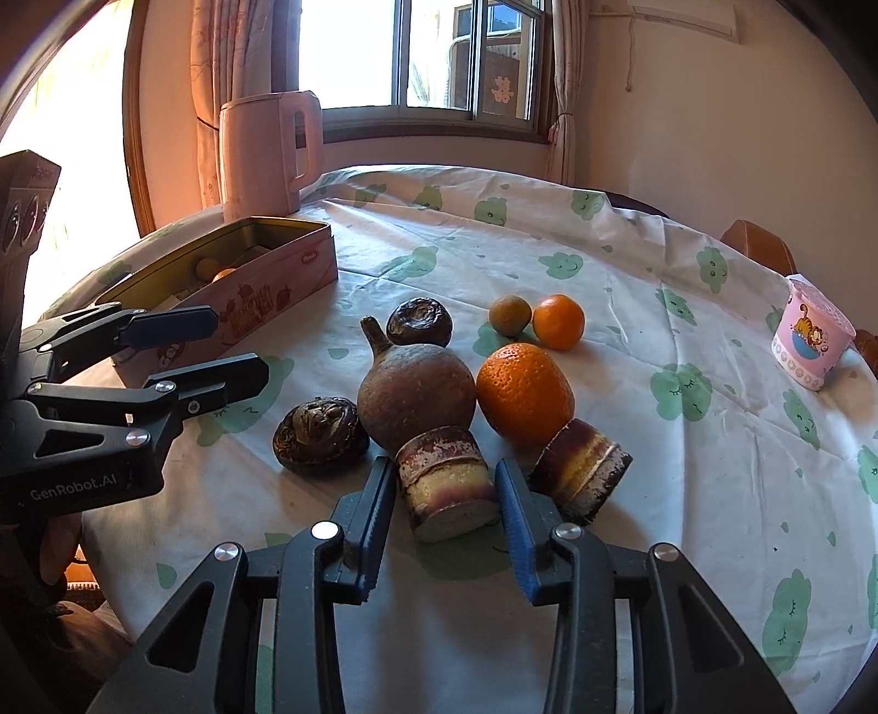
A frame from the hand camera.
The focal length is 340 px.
1. Which way must the small tangerine move to reach the big brown stemmed fruit at pixel column 415, row 397, left or right? Format: JSON
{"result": "left"}
2. Considering only width, is the greenish-brown round fruit at pixel column 510, row 314 narrow enough to pass between fingers opened to 0.05 metres? Format: JSON
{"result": true}
3. What should the robot do to move the greenish-brown round fruit at pixel column 510, row 314 to where the small tangerine at pixel column 558, row 322 is? Give the distances along the camera's left/right, up/down and forward/back. (in metres) No need to be exact. Positive means right and up and forward. Format: JSON
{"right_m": 0.03, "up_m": -0.01, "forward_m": -0.01}
4. What should the robot do to move the large orange at pixel column 524, row 393 to where the big brown stemmed fruit at pixel column 415, row 397 is? Give the distances along the camera's left/right, up/down and forward/back. (in metres) No need to be exact. Count right and up and forward as positive. Format: JSON
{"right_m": -0.04, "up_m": 0.00, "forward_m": -0.01}
